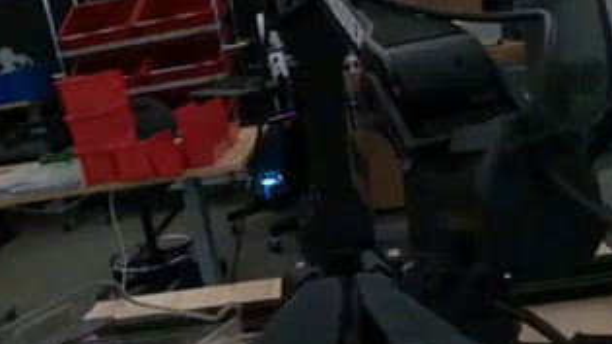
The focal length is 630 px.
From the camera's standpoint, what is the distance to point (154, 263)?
10.642 ft

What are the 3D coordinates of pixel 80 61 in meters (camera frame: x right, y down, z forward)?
(-1.483, -0.725, 4.147)

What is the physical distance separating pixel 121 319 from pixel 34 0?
4.32 metres

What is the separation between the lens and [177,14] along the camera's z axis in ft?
13.26

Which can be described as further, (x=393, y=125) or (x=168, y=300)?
(x=168, y=300)

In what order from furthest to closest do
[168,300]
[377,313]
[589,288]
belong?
[168,300], [589,288], [377,313]

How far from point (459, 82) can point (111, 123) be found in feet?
6.55

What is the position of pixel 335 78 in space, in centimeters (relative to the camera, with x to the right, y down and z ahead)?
(2.9, -9.2, 62.9)

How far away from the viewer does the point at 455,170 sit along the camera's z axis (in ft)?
1.15

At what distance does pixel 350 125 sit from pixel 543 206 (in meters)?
0.36

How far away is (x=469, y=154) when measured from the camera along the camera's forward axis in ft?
1.14

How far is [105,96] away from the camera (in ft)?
7.23

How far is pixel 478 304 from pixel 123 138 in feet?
6.60

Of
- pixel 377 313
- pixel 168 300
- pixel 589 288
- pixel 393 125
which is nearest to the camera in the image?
pixel 377 313

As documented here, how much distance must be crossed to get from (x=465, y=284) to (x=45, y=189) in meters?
2.15

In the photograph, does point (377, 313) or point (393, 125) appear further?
point (393, 125)

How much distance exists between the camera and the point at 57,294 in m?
3.29

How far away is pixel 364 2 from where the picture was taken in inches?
18.78

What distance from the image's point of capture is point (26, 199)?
2251 mm

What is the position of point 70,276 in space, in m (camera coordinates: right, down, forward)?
(-1.330, 0.595, 3.516)

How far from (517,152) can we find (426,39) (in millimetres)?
128

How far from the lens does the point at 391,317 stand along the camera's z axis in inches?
3.41
